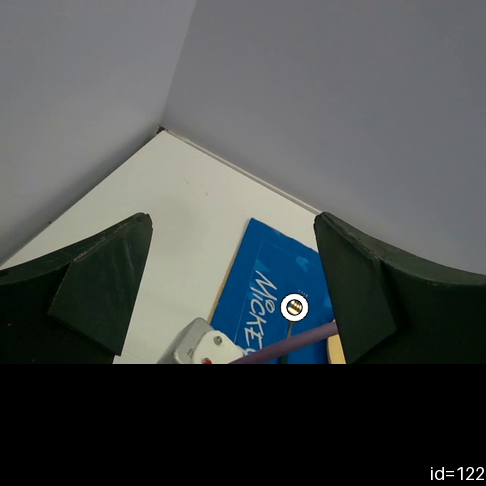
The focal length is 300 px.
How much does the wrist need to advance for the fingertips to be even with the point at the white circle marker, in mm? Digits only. 83
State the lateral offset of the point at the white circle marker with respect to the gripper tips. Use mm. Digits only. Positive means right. +94
